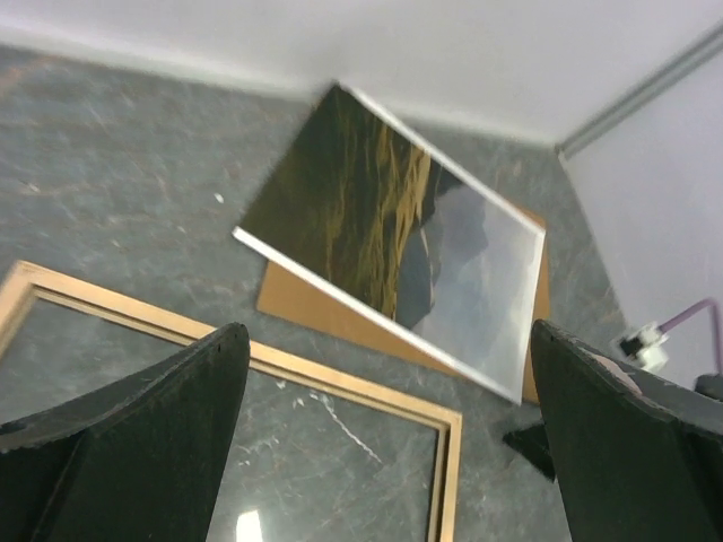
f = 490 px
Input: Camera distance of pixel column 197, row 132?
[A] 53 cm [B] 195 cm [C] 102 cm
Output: A
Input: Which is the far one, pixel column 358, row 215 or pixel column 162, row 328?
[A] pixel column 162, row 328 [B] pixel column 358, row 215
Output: B
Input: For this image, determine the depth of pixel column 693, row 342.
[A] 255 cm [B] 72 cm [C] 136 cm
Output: B
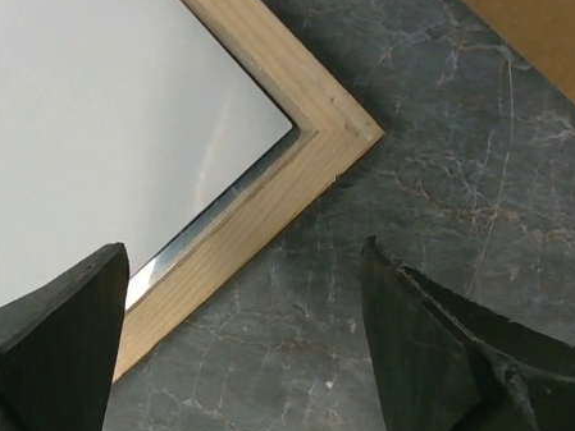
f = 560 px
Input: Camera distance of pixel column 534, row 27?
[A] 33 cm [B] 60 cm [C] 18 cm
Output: C
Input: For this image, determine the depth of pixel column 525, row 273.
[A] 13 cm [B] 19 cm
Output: B
